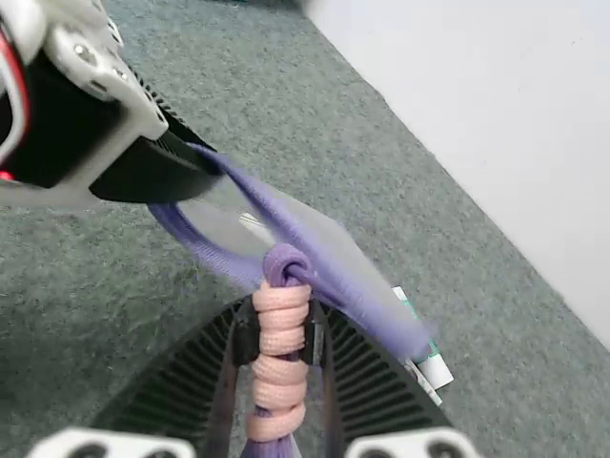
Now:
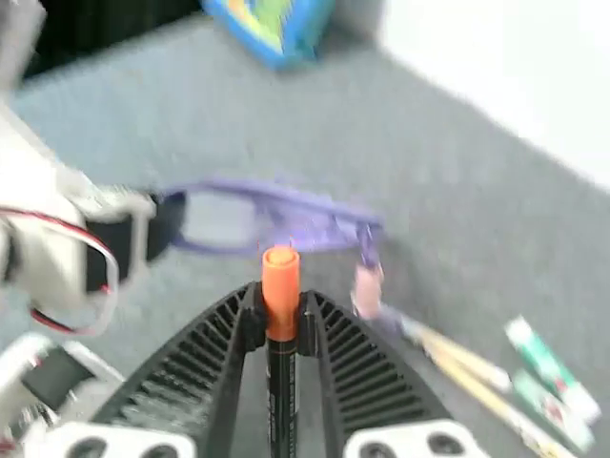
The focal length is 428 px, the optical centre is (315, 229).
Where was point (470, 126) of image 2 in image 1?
[377, 108]
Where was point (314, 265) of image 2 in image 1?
hidden
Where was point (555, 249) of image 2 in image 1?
[429, 235]
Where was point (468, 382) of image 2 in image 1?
hidden
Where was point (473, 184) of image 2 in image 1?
[370, 158]
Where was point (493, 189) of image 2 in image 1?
[386, 168]
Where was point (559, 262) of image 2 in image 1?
[431, 247]
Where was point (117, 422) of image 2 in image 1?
on the gripper
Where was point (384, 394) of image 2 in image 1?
on the gripper
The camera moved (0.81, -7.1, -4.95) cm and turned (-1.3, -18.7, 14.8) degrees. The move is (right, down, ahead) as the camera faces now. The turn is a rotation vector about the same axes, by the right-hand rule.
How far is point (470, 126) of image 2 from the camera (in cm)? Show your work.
In image 1: (377, 108)
Lens distortion: small
With the camera's turn undone = (377, 108) rotated by (1.3, 18.7, -14.8) degrees = (492, 53)
Shift in y = 53 − 126 = -73 px
Pixels from centre = 53 − 229 = -176 px
Depth = (focal length × move down − pixels from centre × move ahead) / shift = (428 × (-7.1) − (-176) × (-4.95)) / (-73) = (-3038.8 − 871.2) / (-73) = -3910 / (-73) = 53.6 cm
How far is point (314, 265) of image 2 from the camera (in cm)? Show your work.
In image 1: hidden, so can't triangulate
Depth by eye ≈ 41.2 cm
